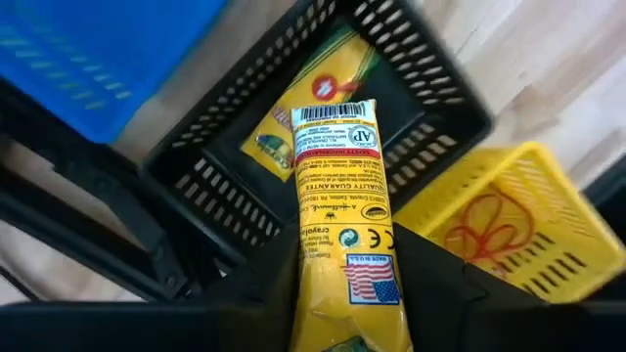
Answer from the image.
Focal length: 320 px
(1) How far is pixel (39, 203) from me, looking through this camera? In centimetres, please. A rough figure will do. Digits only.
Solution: 20
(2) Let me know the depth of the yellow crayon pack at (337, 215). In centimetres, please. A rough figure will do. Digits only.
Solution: 9
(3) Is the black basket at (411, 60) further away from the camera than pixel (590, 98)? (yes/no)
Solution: No.
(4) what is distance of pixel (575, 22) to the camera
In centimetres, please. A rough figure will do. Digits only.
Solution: 19
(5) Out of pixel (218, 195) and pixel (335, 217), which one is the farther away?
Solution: pixel (218, 195)
